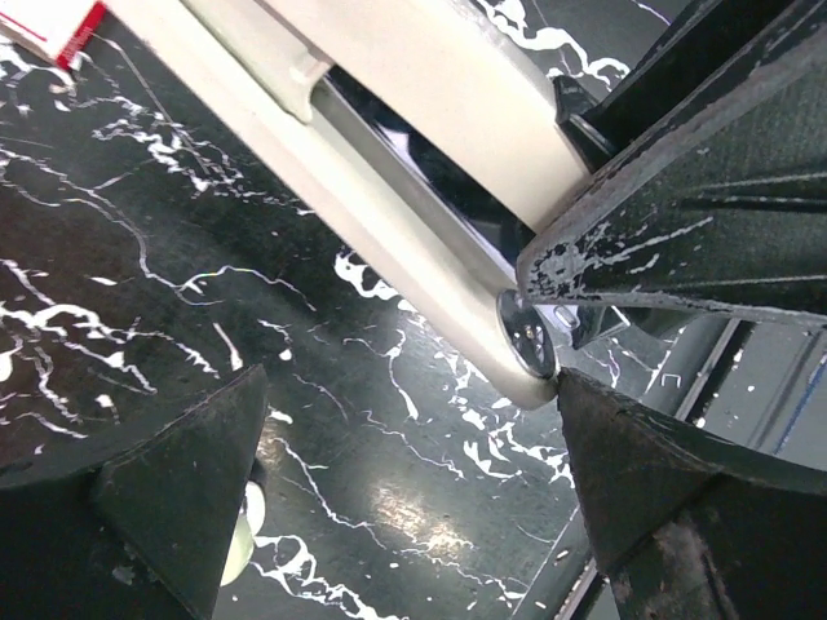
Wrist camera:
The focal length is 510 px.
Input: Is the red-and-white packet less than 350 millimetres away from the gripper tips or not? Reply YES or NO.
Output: YES.
